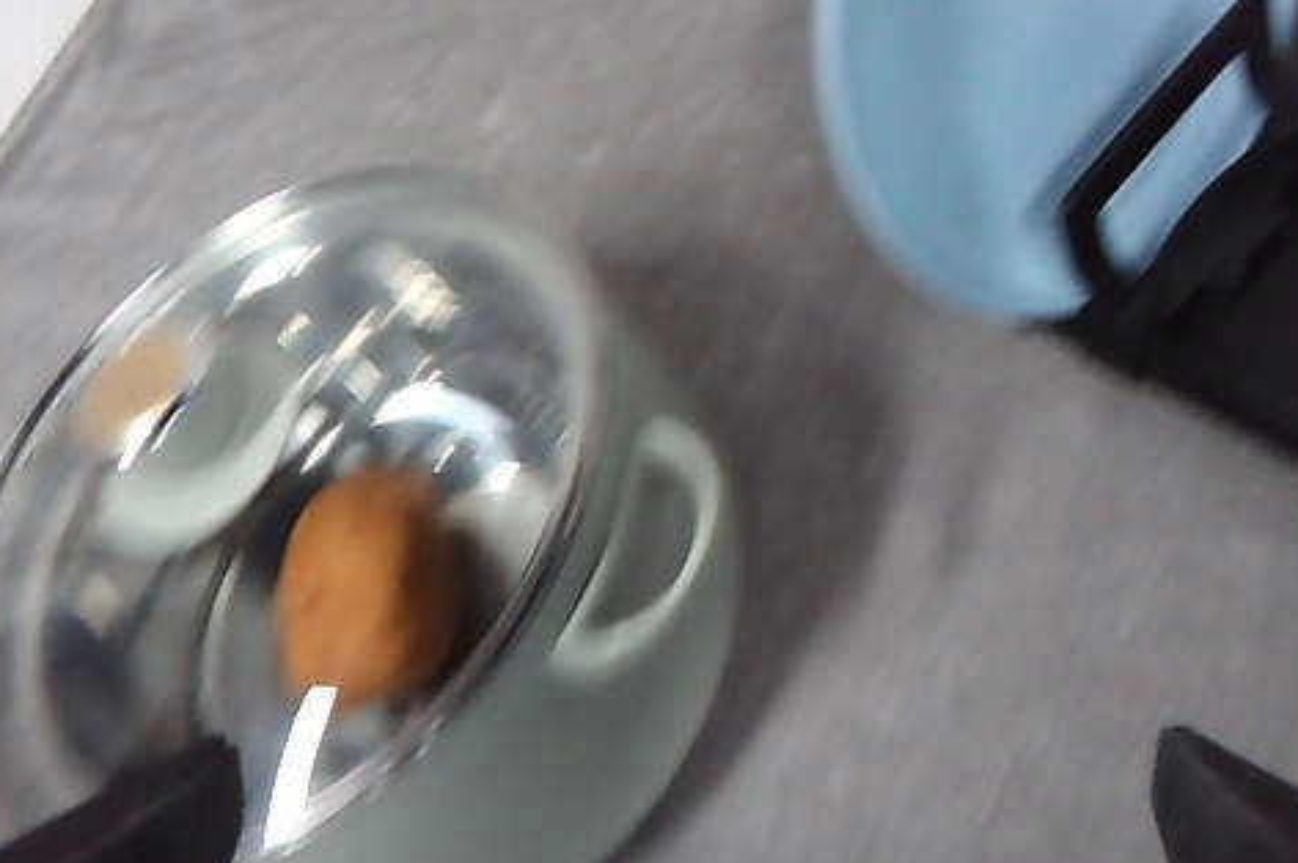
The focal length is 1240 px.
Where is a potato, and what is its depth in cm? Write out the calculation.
Position in the image: (372, 559)
Opposite edges: (356, 474), (378, 701)
Apparent size = sqrt((378 - 356)**2 + (701 - 474)**2) = 228 px
Physical size ~ 8.1 cm
Distance = focal length * physical size / apparent size = 1240 * 8.1 / 228 = 44.1 cm
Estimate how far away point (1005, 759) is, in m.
0.400
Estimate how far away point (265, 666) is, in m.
0.465
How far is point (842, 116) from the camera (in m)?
0.375
